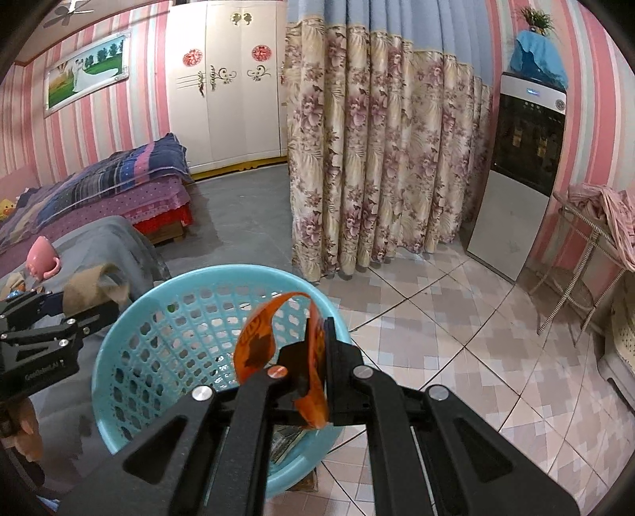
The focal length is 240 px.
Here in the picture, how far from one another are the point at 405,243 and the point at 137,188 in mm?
1361

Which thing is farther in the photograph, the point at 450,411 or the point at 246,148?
the point at 246,148

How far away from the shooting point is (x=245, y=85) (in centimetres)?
204.6

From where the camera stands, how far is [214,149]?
2264 millimetres

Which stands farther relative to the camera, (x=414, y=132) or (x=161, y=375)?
(x=414, y=132)

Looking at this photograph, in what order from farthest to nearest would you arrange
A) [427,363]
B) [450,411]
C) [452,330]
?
[452,330] → [427,363] → [450,411]

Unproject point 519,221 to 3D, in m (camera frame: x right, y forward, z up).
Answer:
(0.959, 0.863, 0.185)

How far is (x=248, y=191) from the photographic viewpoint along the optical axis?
1971 millimetres

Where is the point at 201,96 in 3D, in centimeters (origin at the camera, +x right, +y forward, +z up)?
(-119.7, 187.1, 167.3)

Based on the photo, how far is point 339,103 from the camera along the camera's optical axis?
609 millimetres

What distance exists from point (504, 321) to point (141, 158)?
6.408 ft

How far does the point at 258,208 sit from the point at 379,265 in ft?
3.19

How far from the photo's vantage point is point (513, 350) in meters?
0.67

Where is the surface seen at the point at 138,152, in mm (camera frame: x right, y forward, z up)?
(-1268, 1251, 760)

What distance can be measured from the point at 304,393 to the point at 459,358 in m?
0.84

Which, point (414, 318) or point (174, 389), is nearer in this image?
point (174, 389)

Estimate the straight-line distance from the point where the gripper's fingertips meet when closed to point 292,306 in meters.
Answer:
0.14

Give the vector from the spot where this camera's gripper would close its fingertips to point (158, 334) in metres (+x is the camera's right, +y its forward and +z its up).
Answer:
(-0.194, 0.112, -0.052)

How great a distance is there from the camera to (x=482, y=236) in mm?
1073

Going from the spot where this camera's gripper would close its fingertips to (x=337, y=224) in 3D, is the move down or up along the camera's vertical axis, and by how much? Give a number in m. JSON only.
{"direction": "up", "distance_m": 0.164}

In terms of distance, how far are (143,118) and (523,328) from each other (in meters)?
3.86

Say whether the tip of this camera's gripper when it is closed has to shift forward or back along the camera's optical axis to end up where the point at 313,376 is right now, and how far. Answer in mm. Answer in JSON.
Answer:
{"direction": "back", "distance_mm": 48}

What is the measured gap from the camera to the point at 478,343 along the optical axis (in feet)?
2.38

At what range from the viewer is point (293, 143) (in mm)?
701

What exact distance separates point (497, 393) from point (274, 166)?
8.991 ft

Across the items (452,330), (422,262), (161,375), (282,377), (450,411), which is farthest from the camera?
(422,262)

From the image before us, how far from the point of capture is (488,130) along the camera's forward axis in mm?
1023
